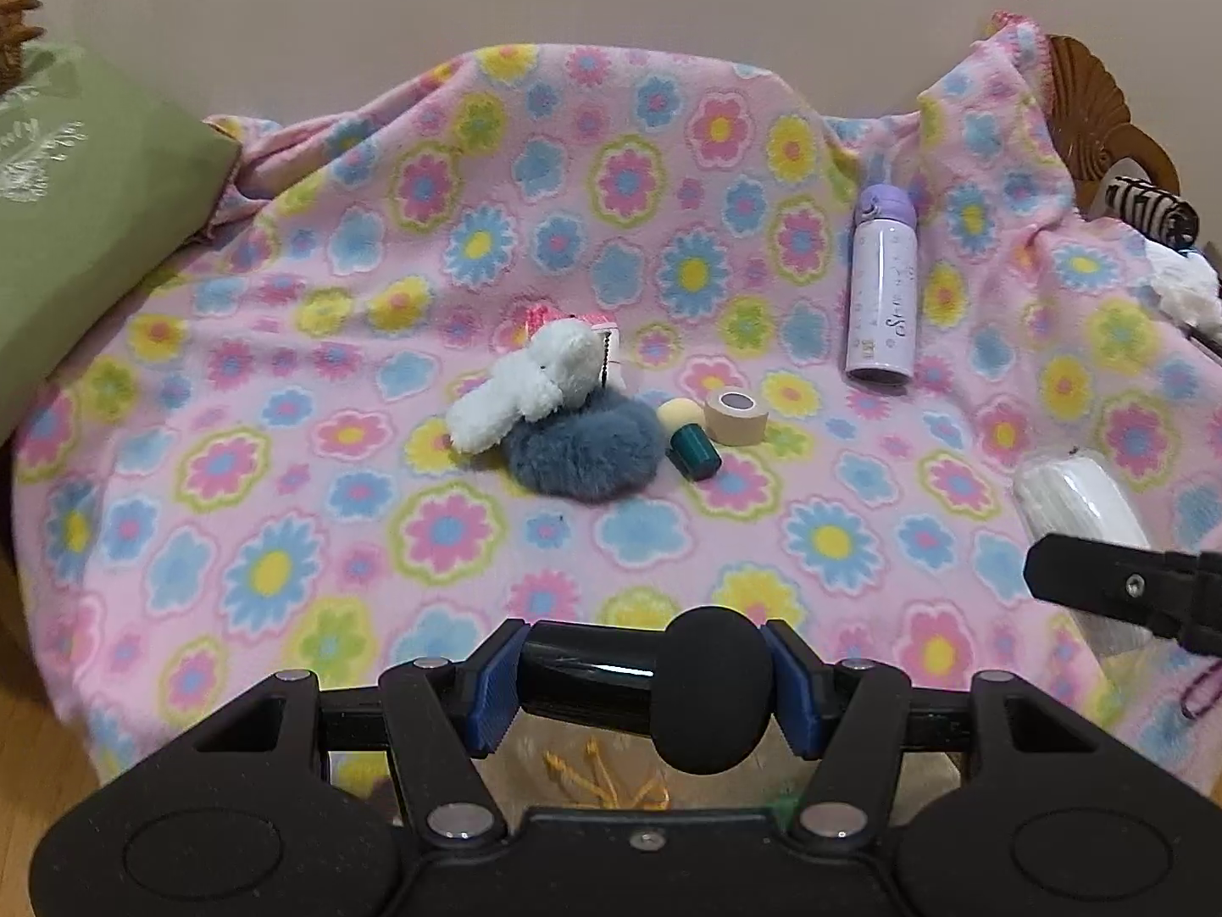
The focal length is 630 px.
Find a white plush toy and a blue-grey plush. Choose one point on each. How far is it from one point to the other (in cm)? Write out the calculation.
White plush toy: at (557, 368), depth ≈ 37.3 cm
Blue-grey plush: at (599, 452), depth ≈ 36.5 cm
Offset in the image plane ≈ 5.8 cm
Depth offset = 37.3 - 36.5 = 0.8 cm
Total distance = sqrt(offset in the image plane^2 + depth offset^2) = sqrt(5.8^2 + 0.8^2) = 5.9 cm
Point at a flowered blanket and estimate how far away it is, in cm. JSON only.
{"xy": [246, 494], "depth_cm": 33.6}
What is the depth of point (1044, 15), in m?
0.451
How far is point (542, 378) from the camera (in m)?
0.376
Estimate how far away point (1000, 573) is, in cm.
37.1
